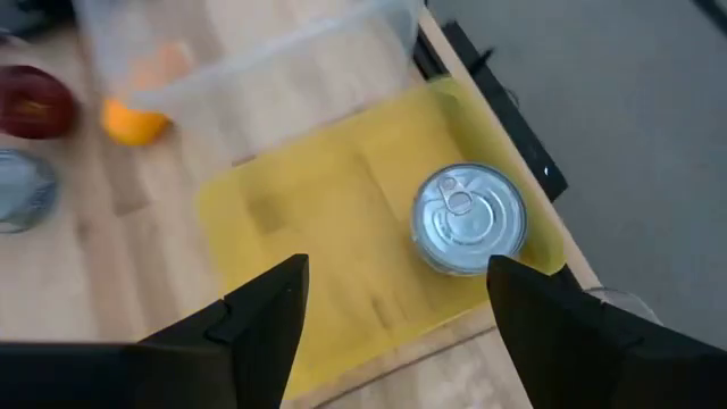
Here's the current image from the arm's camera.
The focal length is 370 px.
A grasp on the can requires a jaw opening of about 8.6 centimetres.
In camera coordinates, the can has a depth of 28.5 centimetres.
